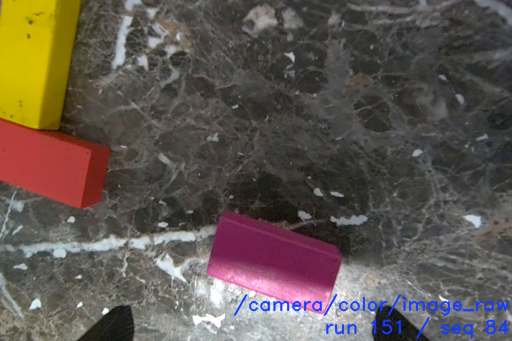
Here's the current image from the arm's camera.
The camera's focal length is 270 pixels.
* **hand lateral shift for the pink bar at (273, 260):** Right by 1.0 cm
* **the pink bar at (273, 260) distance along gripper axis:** 3.1 cm
